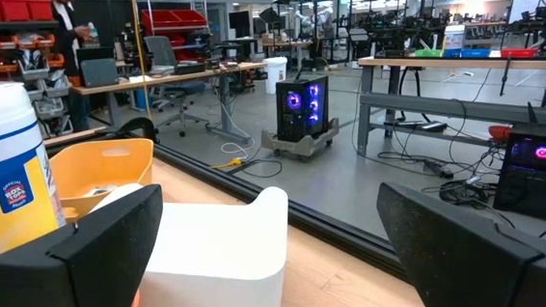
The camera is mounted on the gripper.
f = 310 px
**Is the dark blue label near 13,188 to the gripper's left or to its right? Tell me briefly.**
The dark blue label near 13,188? left.

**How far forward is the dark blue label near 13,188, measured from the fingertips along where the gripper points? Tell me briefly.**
Still 5.1 centimetres.

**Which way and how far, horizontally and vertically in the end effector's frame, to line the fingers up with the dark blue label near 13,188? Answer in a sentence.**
It's 13.2 centimetres left and 2.7 centimetres down in the gripper's frame.

